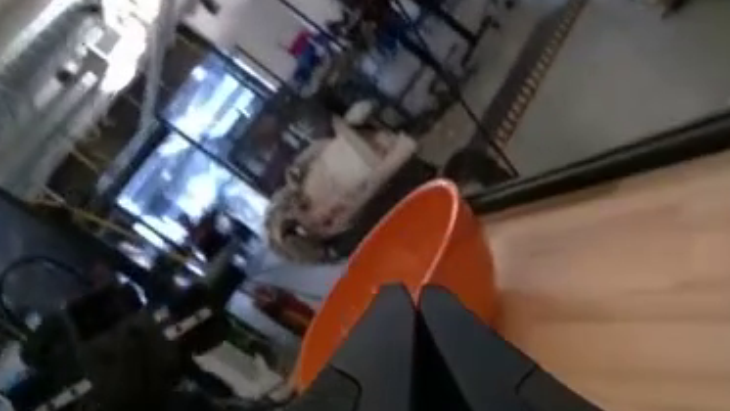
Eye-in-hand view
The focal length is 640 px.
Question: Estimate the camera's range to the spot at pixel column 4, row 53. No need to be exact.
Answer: Roughly 377 centimeters from the viewpoint.

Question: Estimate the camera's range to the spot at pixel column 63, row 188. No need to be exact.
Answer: Roughly 457 centimeters from the viewpoint.

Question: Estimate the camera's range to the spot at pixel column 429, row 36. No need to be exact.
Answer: Roughly 421 centimeters from the viewpoint.

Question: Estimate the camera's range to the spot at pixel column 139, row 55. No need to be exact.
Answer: Roughly 466 centimeters from the viewpoint.

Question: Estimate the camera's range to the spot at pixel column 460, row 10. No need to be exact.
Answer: Roughly 413 centimeters from the viewpoint.

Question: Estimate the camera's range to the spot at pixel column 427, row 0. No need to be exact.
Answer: Roughly 416 centimeters from the viewpoint.

